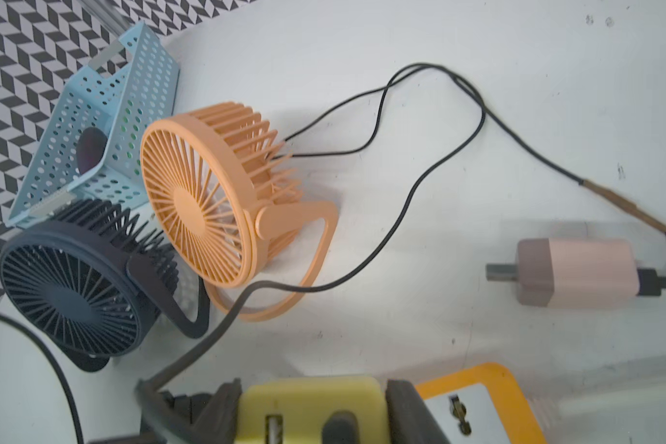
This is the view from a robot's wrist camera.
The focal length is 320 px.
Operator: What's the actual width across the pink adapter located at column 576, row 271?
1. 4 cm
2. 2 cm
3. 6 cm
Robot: 1.
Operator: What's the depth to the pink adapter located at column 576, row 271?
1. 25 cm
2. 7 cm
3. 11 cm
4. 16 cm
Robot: 4.
